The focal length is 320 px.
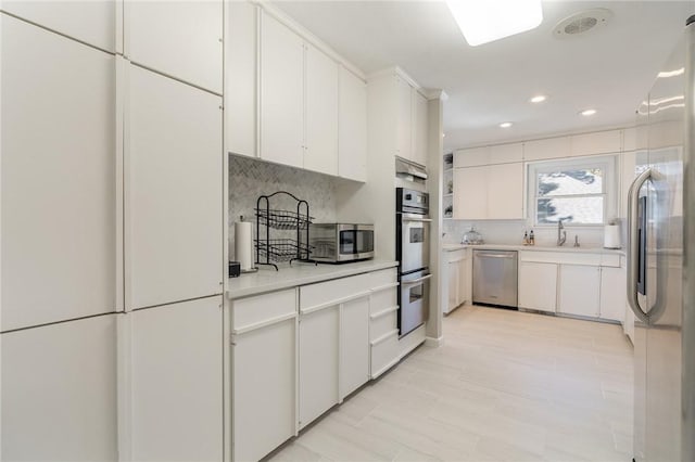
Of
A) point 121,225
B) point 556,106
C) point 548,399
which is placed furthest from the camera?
point 556,106

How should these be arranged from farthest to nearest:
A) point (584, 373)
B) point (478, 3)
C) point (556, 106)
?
point (556, 106) > point (584, 373) > point (478, 3)

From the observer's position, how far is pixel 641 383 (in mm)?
1452

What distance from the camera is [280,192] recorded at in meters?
2.43

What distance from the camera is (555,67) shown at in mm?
2639

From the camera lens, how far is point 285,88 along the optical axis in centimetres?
205

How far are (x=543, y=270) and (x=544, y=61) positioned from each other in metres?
2.87

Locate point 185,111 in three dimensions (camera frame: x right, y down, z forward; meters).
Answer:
(-0.64, -0.47, 1.27)

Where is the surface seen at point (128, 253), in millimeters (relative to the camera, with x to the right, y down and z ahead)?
(-747, 76, 1101)

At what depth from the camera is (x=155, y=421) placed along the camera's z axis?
1181 mm

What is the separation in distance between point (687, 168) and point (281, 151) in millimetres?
1808

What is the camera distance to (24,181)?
0.91 meters

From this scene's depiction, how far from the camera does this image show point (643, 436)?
1.47 metres

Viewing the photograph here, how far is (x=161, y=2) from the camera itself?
1180 mm

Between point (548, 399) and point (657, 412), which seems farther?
point (548, 399)

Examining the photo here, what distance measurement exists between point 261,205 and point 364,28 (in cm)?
138

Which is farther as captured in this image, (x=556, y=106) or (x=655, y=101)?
(x=556, y=106)

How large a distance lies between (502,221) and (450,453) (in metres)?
4.20

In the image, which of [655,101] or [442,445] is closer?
[655,101]

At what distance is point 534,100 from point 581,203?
84.8 inches

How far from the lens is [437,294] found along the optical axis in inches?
126

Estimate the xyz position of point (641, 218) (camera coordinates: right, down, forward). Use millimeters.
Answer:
(1194, -51, 1311)

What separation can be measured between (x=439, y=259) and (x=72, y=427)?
282cm
